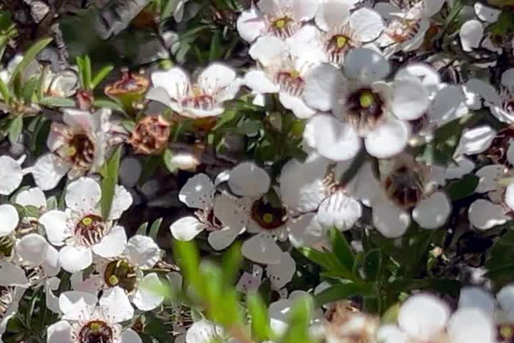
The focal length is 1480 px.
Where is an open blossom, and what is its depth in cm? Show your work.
Location: (361, 107)
Endpoints: (308, 120), (428, 100)
Size in the image = sqrt((428 - 308)^2 + (120 - 100)^2) = 122 px
Actual size ≈ 1.5 cm
Depth = focal length * actual size / size in the image = 1480 * 1.5 / 122 = 18.2 cm
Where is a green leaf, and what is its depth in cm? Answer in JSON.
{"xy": [110, 181], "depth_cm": 19.8}
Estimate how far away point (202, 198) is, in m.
0.211
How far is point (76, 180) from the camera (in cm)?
20.6
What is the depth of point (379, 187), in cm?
18.9
